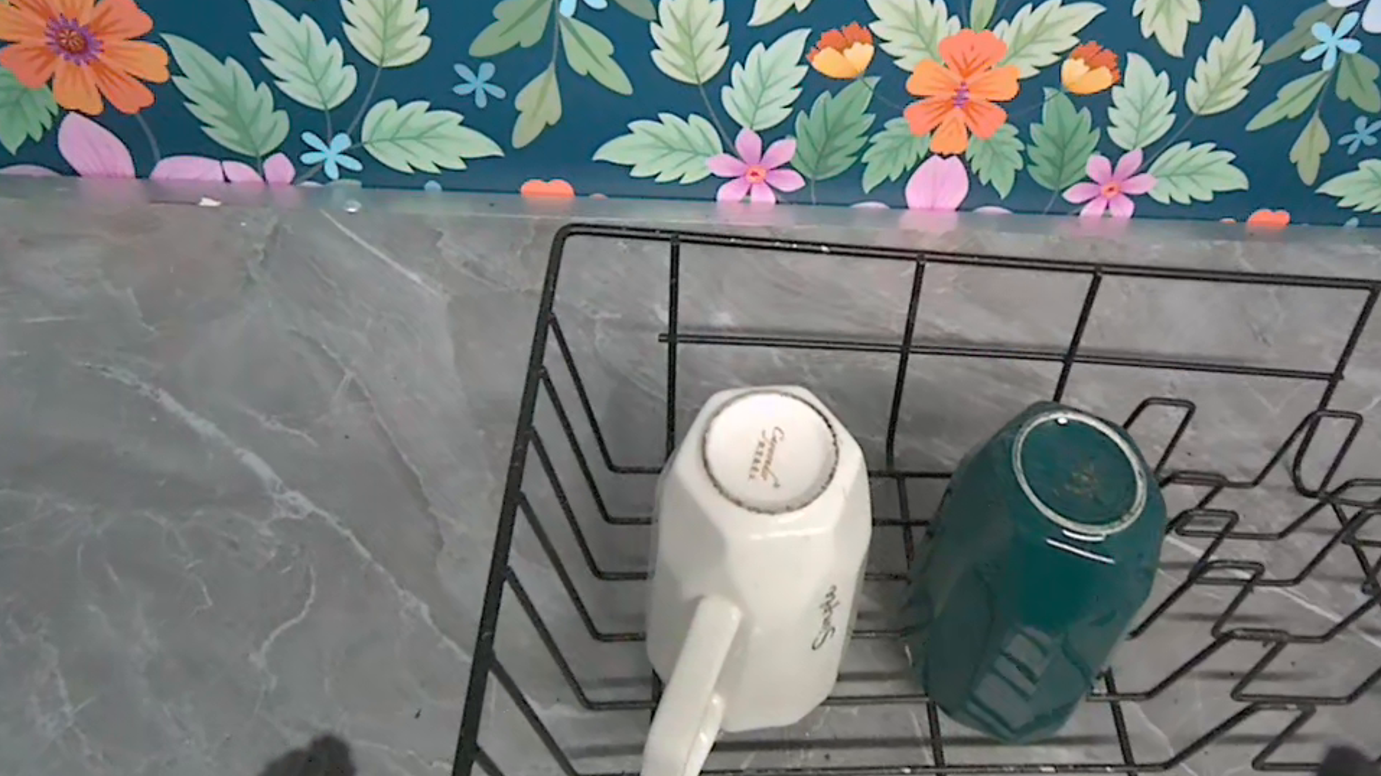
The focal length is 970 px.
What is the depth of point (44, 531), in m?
0.407
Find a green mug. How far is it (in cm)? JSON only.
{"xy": [1038, 563], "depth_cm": 31.6}
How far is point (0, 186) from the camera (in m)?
0.549
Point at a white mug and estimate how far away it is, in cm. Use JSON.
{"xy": [759, 563], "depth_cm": 30.4}
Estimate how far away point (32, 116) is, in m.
0.544
